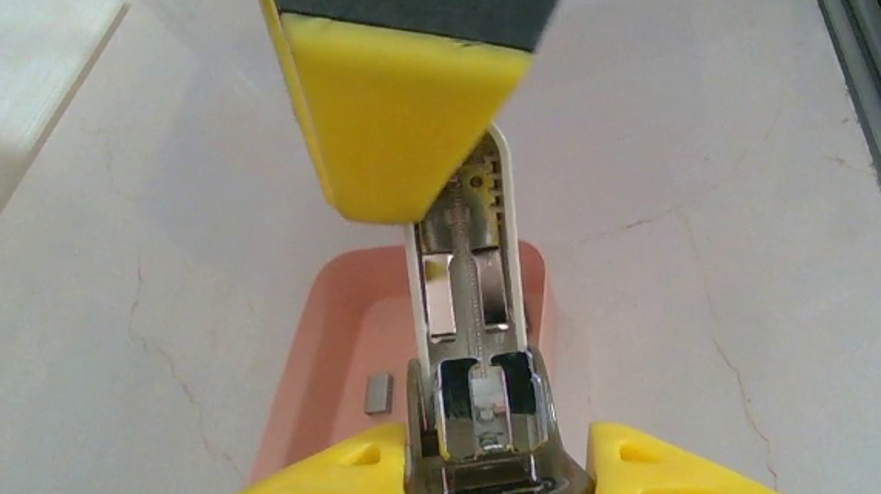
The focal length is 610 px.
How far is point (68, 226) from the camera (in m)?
0.52
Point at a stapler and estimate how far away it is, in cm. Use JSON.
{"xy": [481, 331], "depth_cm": 8.4}
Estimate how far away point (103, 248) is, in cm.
47.9
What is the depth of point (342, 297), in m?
0.34
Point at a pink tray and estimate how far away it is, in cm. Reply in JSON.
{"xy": [316, 374], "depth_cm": 31.4}
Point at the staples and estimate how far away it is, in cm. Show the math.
Pixel: (381, 396)
Edges: (377, 412), (380, 374)
Size in the image = sqrt((380 - 377)^2 + (412 - 374)^2) = 38 px
True size: about 2.0 cm
Depth = focal length * true size / size in the image = 610 * 2.0 / 38 = 32.1 cm
